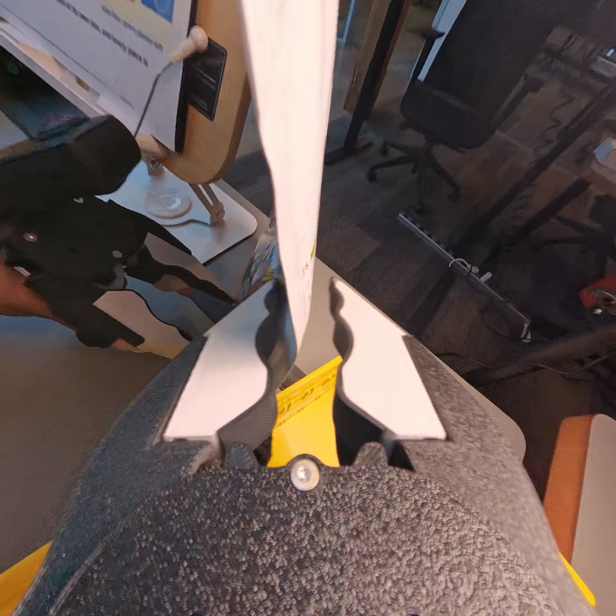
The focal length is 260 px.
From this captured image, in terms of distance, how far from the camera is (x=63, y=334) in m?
0.269

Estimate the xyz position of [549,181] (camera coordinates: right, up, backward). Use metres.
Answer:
(2.175, 1.139, -2.331)

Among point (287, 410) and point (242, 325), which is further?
point (287, 410)

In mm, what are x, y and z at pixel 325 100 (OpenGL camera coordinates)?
(6, 67, -83)

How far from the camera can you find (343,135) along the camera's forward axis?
1962mm

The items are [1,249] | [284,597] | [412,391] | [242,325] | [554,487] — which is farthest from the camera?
[554,487]

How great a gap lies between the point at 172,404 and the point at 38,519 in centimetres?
25.7

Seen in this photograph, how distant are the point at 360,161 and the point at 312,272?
2051 millimetres

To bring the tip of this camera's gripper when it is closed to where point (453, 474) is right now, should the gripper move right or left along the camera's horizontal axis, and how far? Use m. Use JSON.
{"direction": "right", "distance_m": 0.031}

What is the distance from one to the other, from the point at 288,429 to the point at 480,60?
207.0cm

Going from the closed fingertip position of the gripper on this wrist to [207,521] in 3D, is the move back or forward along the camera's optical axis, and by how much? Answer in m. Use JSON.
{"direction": "back", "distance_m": 0.107}

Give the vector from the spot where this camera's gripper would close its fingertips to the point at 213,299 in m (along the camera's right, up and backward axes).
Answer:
(-0.118, -0.004, -0.171)

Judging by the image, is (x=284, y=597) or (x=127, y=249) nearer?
(x=284, y=597)

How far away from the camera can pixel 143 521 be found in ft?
0.148

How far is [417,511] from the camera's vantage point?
4.7 centimetres

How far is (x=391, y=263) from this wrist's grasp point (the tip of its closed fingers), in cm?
135.5

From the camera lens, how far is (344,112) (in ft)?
7.046

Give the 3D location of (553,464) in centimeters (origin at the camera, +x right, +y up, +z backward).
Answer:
(25.6, -16.3, -26.9)

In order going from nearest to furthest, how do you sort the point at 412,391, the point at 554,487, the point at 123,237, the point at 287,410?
the point at 412,391 < the point at 123,237 < the point at 287,410 < the point at 554,487

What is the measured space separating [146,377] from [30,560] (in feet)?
0.497

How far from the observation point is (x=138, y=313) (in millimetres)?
193

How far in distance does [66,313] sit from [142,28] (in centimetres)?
19.3

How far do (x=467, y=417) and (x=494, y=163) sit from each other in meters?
3.064

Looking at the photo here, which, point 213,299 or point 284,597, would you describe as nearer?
point 284,597

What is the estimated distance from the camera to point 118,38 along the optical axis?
0.602 feet

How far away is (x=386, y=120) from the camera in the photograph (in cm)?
226.1

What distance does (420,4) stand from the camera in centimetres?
475.2
